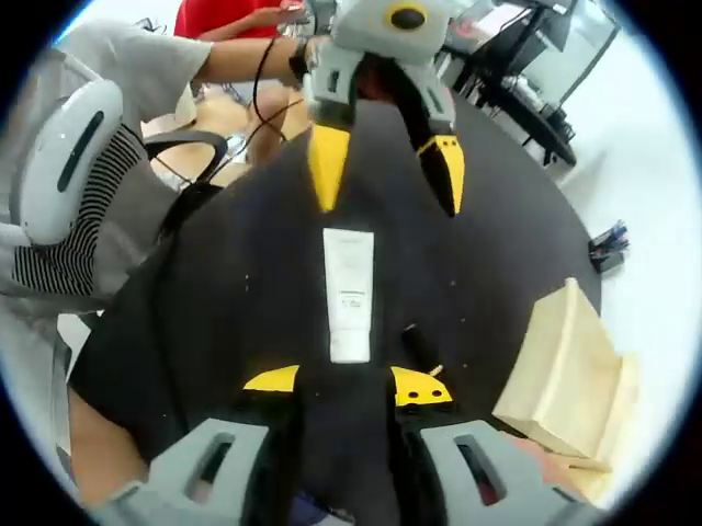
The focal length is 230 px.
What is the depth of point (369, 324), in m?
0.171
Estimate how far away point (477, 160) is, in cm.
30.8
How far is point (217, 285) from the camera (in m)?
0.171
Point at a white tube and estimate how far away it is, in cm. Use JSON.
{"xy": [347, 249], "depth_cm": 20.1}
